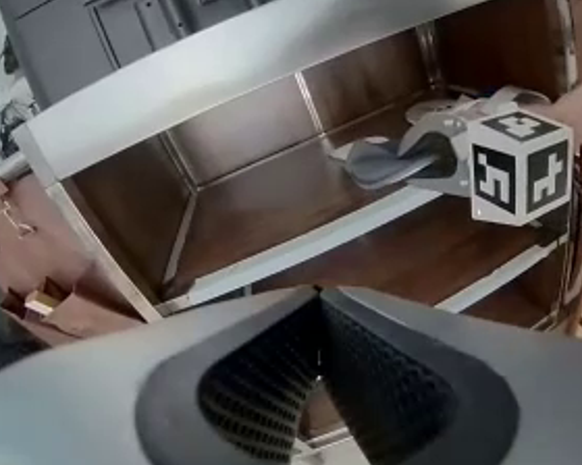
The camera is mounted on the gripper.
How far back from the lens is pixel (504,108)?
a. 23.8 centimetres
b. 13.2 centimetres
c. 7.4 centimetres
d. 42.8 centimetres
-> a
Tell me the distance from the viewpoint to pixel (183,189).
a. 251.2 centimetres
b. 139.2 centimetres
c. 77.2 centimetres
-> c
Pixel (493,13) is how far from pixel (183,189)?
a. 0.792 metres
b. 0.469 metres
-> a
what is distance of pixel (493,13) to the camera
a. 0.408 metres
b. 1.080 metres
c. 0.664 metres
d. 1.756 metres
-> a
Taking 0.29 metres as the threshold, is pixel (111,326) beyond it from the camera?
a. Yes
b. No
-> a
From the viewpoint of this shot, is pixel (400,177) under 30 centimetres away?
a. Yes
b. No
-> b
